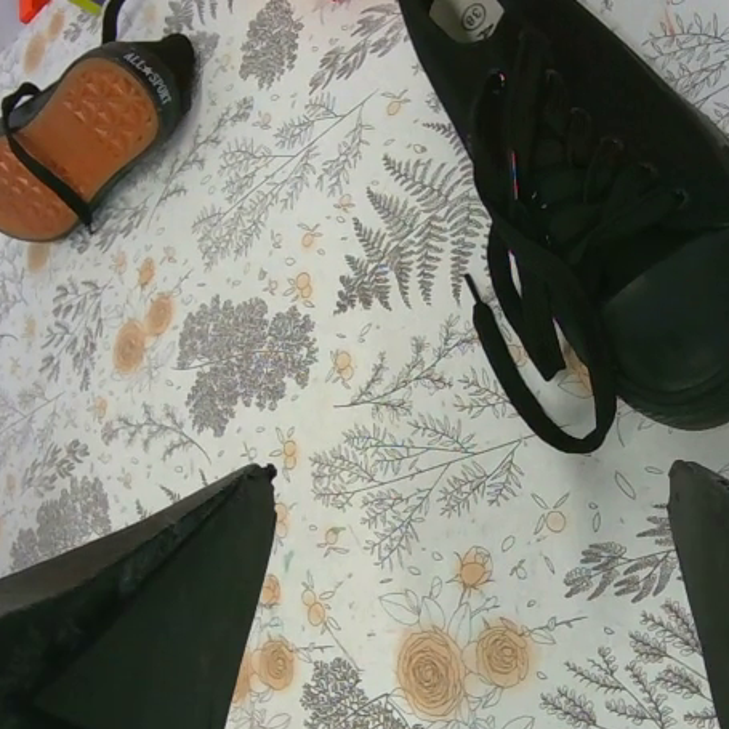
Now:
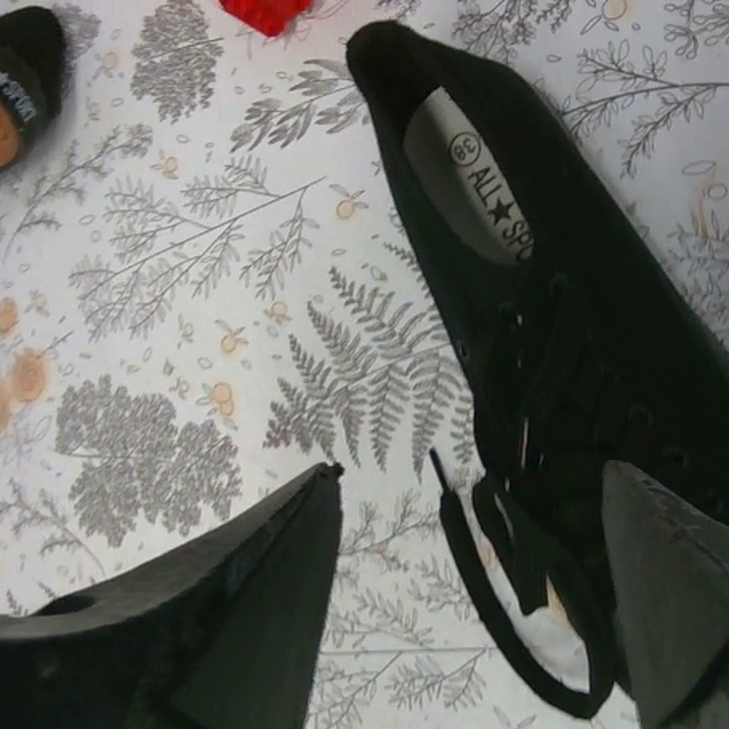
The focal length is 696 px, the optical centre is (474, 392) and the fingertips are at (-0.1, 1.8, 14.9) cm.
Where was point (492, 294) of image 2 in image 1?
[480, 68]
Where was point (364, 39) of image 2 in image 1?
out of view
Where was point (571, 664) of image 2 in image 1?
[582, 412]
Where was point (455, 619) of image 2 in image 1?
[494, 418]
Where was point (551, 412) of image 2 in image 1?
[530, 140]
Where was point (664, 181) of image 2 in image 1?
[635, 4]
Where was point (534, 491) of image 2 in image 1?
[525, 215]
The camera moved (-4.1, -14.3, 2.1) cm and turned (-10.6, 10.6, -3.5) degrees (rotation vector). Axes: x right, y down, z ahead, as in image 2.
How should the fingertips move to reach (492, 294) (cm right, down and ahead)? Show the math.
In image 1: (480, 68)
Lens distortion: small
Without the rotation = (480, 68) rotated by (10.6, -10.6, 3.5) degrees = (370, -115)
Parallax in y = -115 - 294 = -409 px
Pixels from centre = -115 - 392 = -507 px
Depth = (focal length · move down - pixels from centre · move ahead) / parallax = (696 · (-14.3) - (-507) · 2.1) / (-409) = (-9952.8 - (-1064.7)) / (-409) = -8888.1 / (-409) = 21.7 cm
Right of the camera = (x - centre x) · depth / focal length = (492 - 474) · 21.7 / 696 = 0.6 cm
Down from the camera = (y - centre y) · depth / focal length = (294 - 392) · 21.7 / 696 = -3.1 cm
Offset = (right, down, depth) - fingertips = (0.6, -3.1, 21.7) - (-0.1, 1.8, 14.9) = (0.7, -4.9, 6.8) cm
Would closing now pinch that exact spot? no
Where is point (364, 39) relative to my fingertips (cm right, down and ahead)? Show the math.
In image 1: out of view, so can't triangulate
Depth by eye ≈ 21.6 cm
Right of the camera = (x - centre x) · depth / focal length = (364 - 474) · 21.6 / 696 = -3.4 cm
Down from the camera = (y - centre y) · depth / focal length = (39 - 392) · 21.6 / 696 = -11.0 cm
Offset = (right, down, depth) - fingertips = (-3.4, -11.0, 21.6) - (-0.1, 1.8, 14.9) = (-3.3, -12.8, 6.7) cm
Would closing now pinch that exact spot? no
